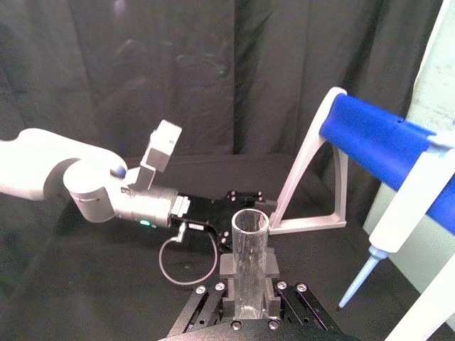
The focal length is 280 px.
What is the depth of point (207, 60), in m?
0.70
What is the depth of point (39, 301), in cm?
39.1
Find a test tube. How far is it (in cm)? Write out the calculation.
Location: (250, 223)
Endpoints: (234, 263), (264, 263)
Apparent size = 264 - 234 = 30 px
True size ~ 1.5 cm
Depth = focal length * true size / apparent size = 280 * 1.5 / 30 = 14.0 cm
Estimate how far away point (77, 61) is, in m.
0.69
